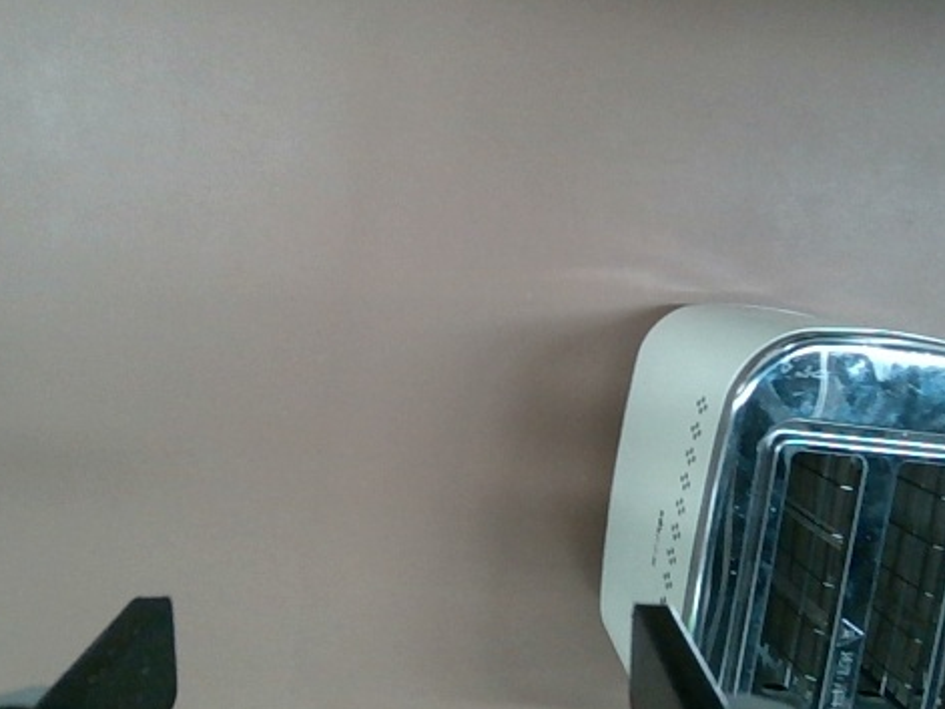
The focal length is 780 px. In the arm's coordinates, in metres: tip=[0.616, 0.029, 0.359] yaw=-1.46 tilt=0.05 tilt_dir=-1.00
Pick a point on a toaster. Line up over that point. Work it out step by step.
Toaster: at (819, 483)
Where the gripper would land: (416, 375)
Gap right in the picture ≈ 0.201 m
Gap up in the picture ≈ -0.036 m
Picture right, in the arm's axes = (cos(yaw), sin(yaw)) = (cos(-1.46), sin(-1.46)) = (0.111, -0.994)
Picture up, in the arm's axes = (-sin(yaw), cos(yaw)) = (0.994, 0.111)
Move = gap right · picture right + gap up · picture up = 0.201 · (0.111, -0.994) + (-0.036) · (0.994, 0.111) = (-0.013, -0.204) m
Target = tip + move = (0.616, 0.029) + (-0.013, -0.204) = (0.603, -0.175) m
Length of the move = √((-0.013)² + (-0.204)²) = 0.204 m
Lined up to begin with (within 0.02 m)? 0.204 ≥ 0.02, so no
